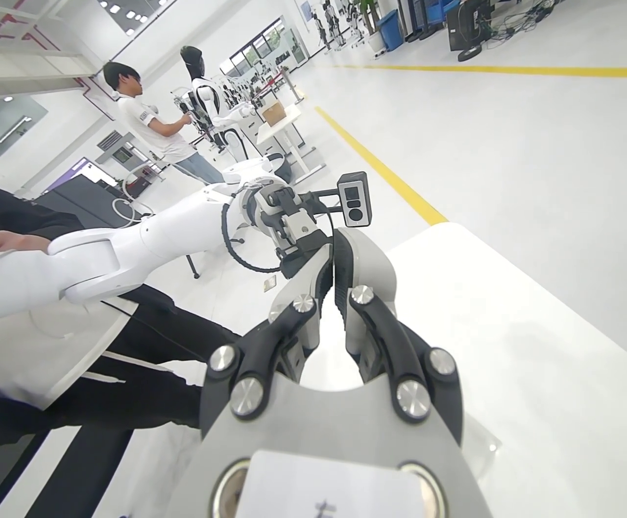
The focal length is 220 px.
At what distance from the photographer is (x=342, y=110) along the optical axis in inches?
144.38

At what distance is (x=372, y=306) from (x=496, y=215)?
4.842 ft

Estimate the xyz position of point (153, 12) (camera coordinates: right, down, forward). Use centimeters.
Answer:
(-403.5, -515.4, 488.5)

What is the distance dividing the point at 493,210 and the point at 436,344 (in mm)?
1201

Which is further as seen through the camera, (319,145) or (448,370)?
(319,145)

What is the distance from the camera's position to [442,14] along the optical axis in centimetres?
355.4

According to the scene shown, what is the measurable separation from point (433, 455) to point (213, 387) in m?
0.058

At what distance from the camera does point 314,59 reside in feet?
21.579

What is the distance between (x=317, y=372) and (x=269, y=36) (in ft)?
25.751

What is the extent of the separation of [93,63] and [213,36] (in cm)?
274.8

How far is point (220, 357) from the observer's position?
0.068 metres

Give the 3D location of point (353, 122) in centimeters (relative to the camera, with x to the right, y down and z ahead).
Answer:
(30.8, -171.6, 312.2)

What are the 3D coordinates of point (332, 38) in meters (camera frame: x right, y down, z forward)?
(0.010, -5.710, 6.133)

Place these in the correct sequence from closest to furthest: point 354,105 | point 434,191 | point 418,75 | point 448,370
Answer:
1. point 448,370
2. point 434,191
3. point 418,75
4. point 354,105

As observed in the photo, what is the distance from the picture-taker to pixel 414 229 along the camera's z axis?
1.434 m

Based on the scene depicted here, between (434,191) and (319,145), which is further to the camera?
(319,145)

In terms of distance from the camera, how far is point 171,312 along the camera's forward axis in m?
0.738

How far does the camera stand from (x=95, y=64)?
4.967 m

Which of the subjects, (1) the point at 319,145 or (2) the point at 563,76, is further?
(1) the point at 319,145

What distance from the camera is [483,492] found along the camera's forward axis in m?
0.265

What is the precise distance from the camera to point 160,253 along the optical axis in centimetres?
35.6

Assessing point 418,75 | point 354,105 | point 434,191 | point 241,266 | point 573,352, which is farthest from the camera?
point 354,105

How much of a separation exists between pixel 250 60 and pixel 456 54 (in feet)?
17.078
